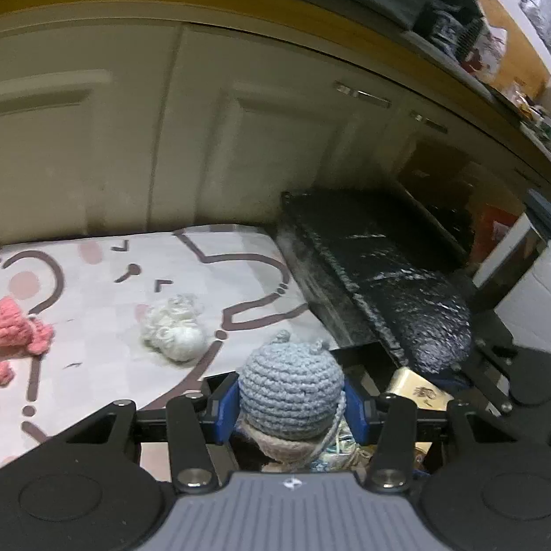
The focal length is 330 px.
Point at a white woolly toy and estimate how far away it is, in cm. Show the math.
Location: (173, 325)
Edge pixels: (161, 302), (184, 363)
Apparent size = √((184 − 161)² + (363 − 302)²) = 65 px
Real size ≈ 6.5 cm
Depth = focal length × real size / apparent size = 330 × 6.5 / 65 = 33.0 cm
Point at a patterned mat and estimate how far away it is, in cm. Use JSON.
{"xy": [94, 292], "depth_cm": 34.0}
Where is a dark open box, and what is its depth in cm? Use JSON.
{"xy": [359, 353], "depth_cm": 35.1}
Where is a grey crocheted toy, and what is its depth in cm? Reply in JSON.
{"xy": [290, 390], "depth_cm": 12.4}
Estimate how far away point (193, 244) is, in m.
0.441
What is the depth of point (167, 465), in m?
0.248
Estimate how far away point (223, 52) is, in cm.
28.5
